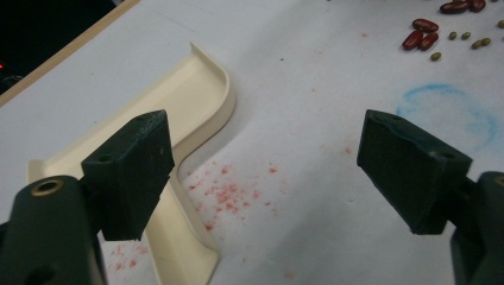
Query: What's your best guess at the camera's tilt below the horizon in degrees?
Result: 54
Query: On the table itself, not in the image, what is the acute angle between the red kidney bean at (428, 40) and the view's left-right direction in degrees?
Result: 39
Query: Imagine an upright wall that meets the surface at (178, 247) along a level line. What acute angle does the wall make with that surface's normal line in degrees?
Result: 2
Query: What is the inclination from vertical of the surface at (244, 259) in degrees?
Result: 90
